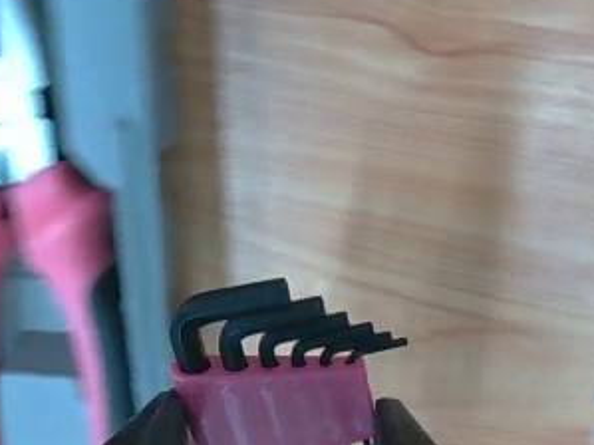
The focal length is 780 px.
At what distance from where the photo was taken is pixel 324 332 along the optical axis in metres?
0.135

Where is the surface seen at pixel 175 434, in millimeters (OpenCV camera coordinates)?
(-20, 35, 124)

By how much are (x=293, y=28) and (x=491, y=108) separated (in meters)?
0.048

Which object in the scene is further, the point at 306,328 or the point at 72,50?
the point at 72,50

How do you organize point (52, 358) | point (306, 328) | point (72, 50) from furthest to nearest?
point (52, 358), point (72, 50), point (306, 328)

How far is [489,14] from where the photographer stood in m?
0.172

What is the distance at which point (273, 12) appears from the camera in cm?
18.2

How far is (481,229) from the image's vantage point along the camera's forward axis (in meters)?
0.183

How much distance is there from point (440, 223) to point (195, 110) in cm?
6.4

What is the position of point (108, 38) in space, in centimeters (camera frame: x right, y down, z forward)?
(-3.9, -3.8, 16.8)

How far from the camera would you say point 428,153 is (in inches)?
7.15

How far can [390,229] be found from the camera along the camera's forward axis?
0.188m

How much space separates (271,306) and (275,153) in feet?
0.212

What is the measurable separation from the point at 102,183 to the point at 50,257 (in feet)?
0.070

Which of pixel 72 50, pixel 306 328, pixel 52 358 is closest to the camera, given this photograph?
pixel 306 328

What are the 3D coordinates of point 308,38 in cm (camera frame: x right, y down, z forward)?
(0.3, -4.1, 18.1)

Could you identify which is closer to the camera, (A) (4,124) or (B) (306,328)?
(B) (306,328)

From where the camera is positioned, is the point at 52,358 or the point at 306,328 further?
the point at 52,358

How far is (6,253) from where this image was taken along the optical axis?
188mm

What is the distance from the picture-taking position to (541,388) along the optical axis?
0.188 meters

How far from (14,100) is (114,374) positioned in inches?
2.61

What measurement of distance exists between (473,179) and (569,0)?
0.139 feet

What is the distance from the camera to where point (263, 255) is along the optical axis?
0.642 ft
